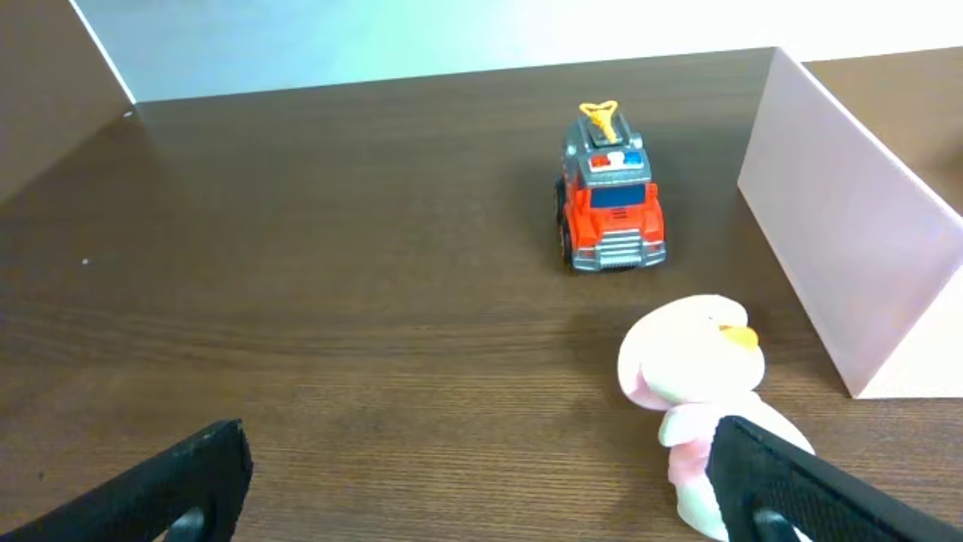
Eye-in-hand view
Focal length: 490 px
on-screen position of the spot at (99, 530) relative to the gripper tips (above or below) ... below
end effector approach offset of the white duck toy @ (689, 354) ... 10.6 cm
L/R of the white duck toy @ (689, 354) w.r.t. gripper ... right
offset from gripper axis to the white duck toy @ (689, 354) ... right 9.1 cm; down 5.5 cm
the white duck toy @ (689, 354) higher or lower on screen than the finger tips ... higher
